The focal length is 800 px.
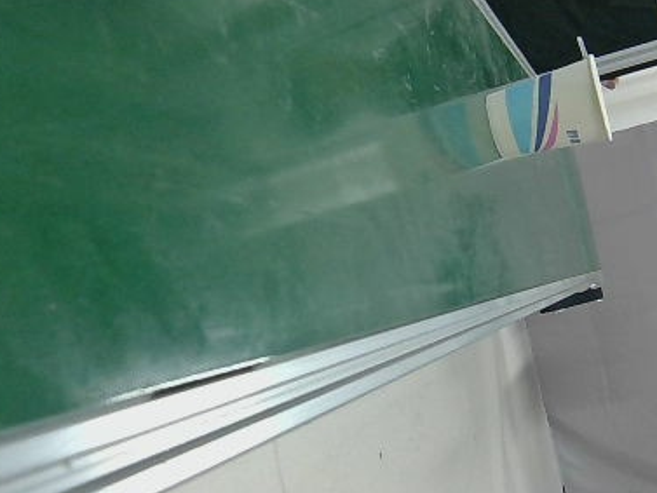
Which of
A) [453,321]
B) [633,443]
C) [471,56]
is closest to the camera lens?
[453,321]

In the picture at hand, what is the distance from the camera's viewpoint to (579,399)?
1.622 m

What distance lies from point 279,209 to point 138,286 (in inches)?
2.89

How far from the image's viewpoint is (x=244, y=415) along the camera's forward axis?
7.54 inches

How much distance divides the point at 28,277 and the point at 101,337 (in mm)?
20

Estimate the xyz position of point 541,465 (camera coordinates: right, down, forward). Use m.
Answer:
(0.396, 0.410, 1.464)

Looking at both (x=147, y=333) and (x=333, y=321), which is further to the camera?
(x=333, y=321)

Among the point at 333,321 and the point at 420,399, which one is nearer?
the point at 333,321

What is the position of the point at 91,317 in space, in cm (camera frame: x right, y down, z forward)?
(-4.4, 1.3, 15.2)

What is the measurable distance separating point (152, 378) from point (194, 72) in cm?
8.2

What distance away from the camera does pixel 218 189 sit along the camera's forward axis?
0.204 metres

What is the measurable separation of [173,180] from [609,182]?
154.1cm

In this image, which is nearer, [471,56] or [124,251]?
[124,251]

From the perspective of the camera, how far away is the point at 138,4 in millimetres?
190

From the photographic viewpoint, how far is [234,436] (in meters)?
0.186

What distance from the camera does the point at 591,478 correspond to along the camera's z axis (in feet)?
5.280

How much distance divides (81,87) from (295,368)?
9.4cm

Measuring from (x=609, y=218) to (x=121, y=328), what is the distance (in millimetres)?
1564

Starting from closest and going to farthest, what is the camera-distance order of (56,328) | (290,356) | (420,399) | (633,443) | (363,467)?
(56,328)
(290,356)
(363,467)
(420,399)
(633,443)

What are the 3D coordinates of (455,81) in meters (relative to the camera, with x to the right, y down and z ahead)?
(0.085, -0.111, 0.537)

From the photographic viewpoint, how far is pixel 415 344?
0.320 meters

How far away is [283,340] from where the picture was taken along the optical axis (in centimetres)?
21.8

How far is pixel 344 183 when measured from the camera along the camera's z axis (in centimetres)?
28.7
